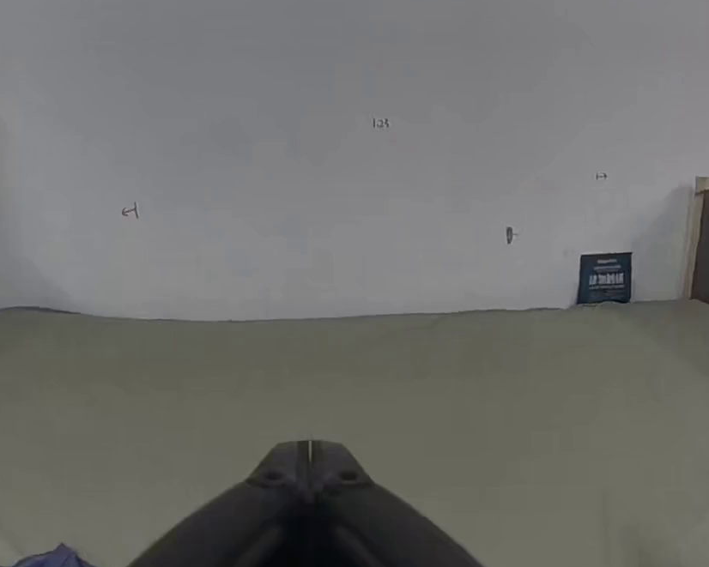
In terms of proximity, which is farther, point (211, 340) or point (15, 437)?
point (211, 340)

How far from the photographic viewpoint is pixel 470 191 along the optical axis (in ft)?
3.892

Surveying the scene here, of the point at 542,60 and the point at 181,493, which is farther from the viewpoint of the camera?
the point at 542,60

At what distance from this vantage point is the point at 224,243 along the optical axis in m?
1.184

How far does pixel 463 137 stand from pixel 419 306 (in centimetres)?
44.5

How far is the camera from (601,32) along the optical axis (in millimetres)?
1082

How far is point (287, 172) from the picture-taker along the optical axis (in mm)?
1145

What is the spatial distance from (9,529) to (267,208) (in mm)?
898

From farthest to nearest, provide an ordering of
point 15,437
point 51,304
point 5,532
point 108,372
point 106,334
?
point 51,304 → point 106,334 → point 108,372 → point 15,437 → point 5,532

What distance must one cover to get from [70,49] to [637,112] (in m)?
1.530

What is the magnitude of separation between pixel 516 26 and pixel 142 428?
1.206m

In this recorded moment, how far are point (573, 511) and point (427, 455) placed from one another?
21.8cm

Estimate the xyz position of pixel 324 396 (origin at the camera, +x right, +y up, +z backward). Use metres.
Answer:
(-0.050, -0.193, -0.814)

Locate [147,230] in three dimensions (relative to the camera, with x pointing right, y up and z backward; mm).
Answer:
(-529, 132, -1162)

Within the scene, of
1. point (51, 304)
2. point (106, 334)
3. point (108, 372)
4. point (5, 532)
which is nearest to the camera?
point (5, 532)

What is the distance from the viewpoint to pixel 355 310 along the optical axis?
4.126 feet

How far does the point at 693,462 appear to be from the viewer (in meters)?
0.572

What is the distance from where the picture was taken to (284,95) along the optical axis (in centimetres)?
109.0

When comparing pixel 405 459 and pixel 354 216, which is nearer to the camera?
pixel 405 459

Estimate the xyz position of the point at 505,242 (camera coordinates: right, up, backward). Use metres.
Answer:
(0.393, 0.103, -1.230)

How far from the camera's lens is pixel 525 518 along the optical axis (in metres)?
0.526

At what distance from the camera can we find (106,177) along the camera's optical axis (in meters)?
1.115

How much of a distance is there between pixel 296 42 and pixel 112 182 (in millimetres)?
583
